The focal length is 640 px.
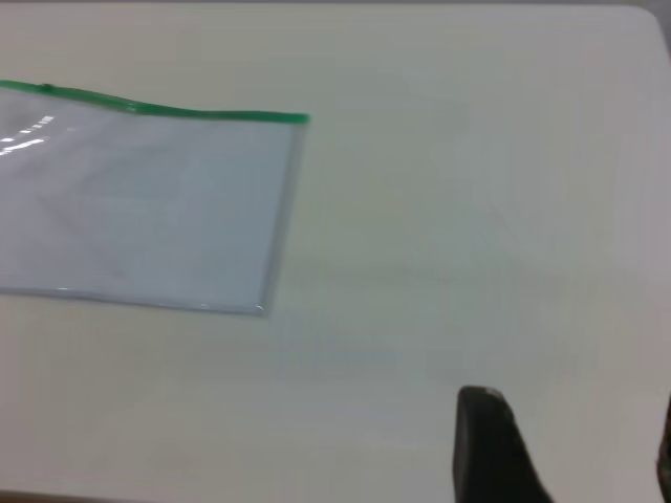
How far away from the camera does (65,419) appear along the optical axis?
46.1cm

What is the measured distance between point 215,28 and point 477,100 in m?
0.295

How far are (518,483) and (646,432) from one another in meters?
0.411

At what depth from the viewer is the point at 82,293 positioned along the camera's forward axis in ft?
1.707

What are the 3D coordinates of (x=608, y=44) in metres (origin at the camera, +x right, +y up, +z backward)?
(0.287, 0.219, -0.664)

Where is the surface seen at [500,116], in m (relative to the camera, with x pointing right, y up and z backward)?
(0.163, 0.134, -0.612)

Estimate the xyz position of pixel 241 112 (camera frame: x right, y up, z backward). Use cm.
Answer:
(-8.6, 14.2, -62.8)

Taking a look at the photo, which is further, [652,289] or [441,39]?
[441,39]

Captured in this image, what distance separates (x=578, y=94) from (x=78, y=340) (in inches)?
19.89

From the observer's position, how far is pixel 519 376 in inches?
18.34

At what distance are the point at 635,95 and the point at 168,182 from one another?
453mm

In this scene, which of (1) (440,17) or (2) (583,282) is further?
(1) (440,17)

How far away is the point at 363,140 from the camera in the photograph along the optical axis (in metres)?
0.602

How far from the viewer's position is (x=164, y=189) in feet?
1.898

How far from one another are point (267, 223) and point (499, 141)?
22.9 centimetres

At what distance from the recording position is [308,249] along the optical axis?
535mm

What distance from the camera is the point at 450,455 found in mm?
436

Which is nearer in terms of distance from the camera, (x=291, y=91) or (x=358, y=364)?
(x=358, y=364)

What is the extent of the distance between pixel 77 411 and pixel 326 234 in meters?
0.236

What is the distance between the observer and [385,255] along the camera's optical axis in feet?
1.735

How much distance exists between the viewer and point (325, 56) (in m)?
0.671
